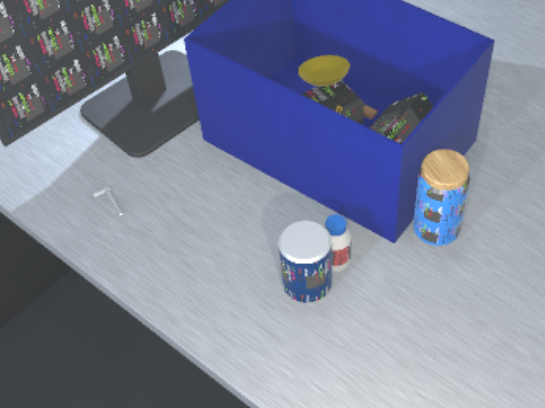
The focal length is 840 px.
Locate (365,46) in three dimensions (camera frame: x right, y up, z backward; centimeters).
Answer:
(15.6, 26.6, -141.3)

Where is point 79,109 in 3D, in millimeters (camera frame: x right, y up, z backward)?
(-331, 164, -1500)

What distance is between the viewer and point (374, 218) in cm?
126.6

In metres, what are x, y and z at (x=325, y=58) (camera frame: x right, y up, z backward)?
(0.091, 0.247, -1.431)

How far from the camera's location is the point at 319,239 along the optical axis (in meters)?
1.16

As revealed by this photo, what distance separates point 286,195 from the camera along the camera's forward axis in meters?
1.35

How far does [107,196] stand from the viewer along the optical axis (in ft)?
4.49

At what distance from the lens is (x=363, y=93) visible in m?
1.48

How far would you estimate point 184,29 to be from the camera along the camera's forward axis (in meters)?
1.43

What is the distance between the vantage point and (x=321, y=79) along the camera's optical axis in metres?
1.41

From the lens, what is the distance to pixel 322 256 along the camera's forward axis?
114.3 cm

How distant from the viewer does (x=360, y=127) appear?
3.725 ft
